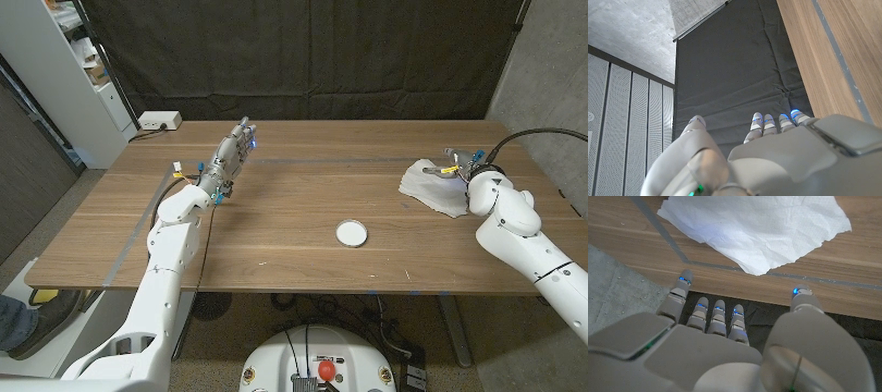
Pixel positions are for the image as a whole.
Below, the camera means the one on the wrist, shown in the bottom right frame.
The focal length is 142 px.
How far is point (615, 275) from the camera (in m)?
0.40
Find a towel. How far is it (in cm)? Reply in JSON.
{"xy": [757, 220], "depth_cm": 17.8}
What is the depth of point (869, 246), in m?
0.20
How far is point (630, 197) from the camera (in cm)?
18.3
